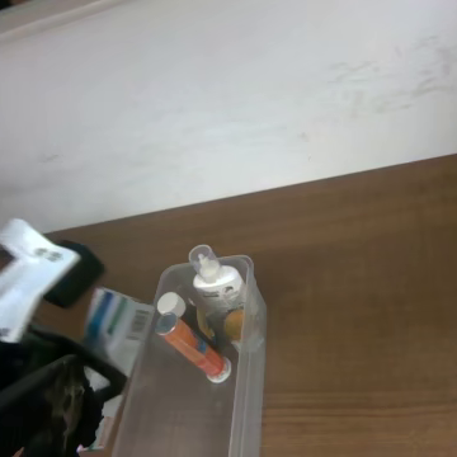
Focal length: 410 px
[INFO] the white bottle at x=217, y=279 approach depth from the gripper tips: 378mm
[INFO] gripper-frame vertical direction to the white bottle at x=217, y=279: down
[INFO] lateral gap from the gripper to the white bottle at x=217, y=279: 86mm left
